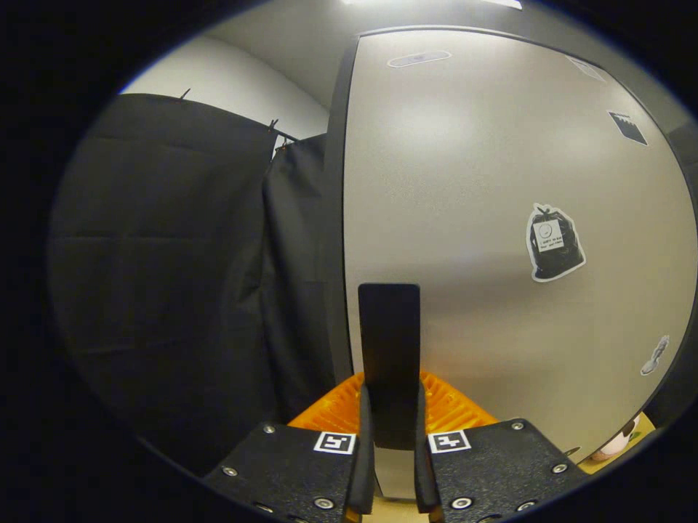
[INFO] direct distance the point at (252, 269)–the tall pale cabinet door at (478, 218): 931 mm.
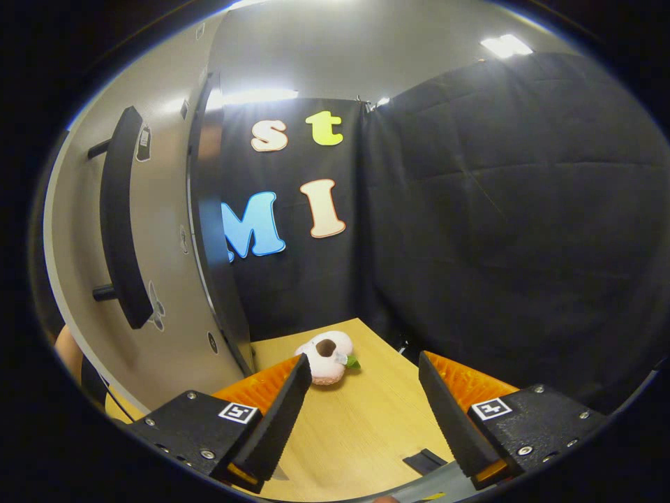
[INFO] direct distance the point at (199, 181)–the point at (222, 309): 260 mm.
